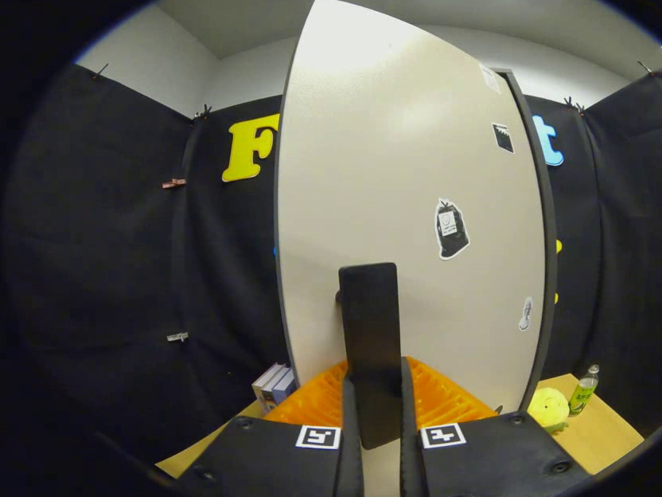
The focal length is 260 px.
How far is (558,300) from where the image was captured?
29.99 inches

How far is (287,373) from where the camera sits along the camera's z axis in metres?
0.559

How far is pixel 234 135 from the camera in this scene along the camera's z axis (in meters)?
0.919

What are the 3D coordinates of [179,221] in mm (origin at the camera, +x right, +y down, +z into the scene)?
(-600, -115, 894)

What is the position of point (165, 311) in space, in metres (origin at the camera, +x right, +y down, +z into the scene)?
(-0.625, 0.254, 0.799)

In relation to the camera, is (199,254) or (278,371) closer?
(278,371)

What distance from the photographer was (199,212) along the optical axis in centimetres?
89.1

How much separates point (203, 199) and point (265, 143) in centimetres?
33.2

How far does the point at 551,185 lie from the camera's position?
2.526ft

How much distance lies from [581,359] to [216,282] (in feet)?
5.486

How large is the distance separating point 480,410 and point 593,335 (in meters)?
1.331

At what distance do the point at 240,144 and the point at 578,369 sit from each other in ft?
6.377

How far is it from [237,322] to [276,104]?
95.5 cm

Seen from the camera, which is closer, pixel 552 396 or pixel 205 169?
pixel 552 396

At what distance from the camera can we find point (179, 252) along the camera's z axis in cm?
87.9

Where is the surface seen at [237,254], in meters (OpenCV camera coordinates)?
(-0.333, 0.024, 0.884)

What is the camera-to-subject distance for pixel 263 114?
898mm

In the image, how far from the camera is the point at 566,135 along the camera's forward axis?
72.5 centimetres

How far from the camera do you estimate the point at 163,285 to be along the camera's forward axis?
2.681 ft

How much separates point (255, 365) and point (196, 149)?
1012 mm
